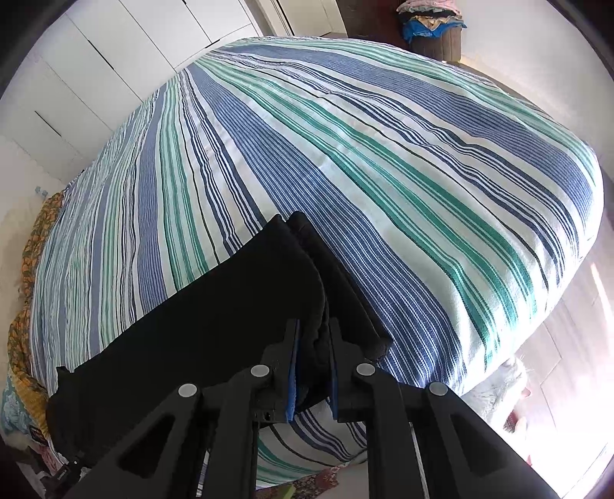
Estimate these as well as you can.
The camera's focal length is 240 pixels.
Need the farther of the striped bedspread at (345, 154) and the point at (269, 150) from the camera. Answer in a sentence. Of the two, the striped bedspread at (345, 154) and the point at (269, 150), the farther is the point at (269, 150).
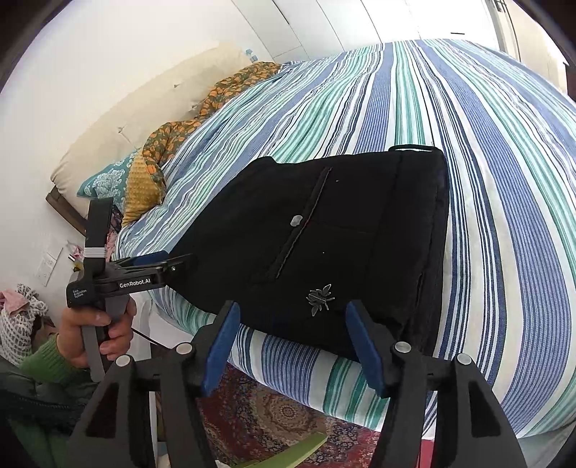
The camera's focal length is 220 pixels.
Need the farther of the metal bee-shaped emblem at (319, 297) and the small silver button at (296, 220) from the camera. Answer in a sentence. Of the two, the metal bee-shaped emblem at (319, 297) and the small silver button at (296, 220), the farther is the small silver button.
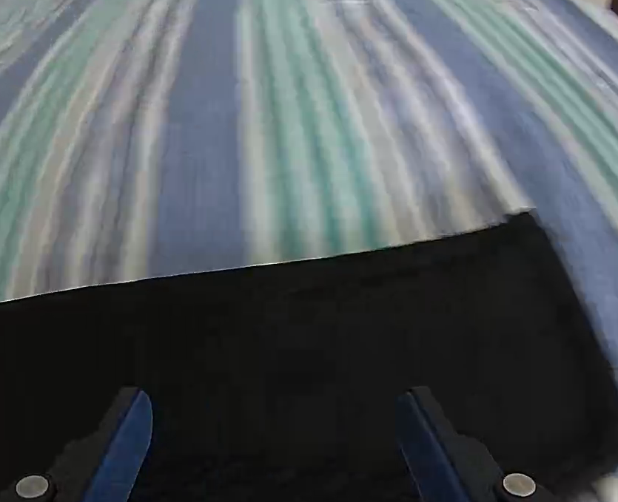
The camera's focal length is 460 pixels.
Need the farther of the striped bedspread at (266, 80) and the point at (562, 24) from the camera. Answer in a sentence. Of the two, the striped bedspread at (266, 80) and the point at (562, 24), the farther is the point at (562, 24).
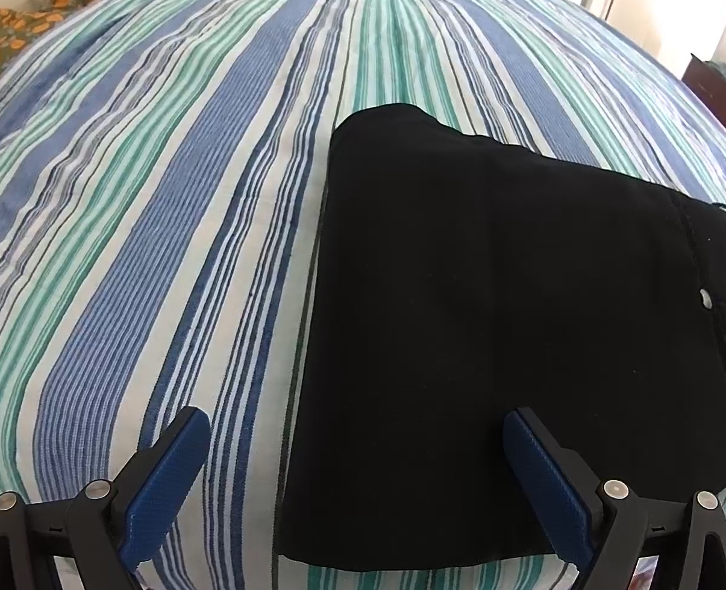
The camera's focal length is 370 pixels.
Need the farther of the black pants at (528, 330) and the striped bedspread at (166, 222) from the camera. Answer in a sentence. Of the two, the black pants at (528, 330) and the striped bedspread at (166, 222), the farther is the striped bedspread.
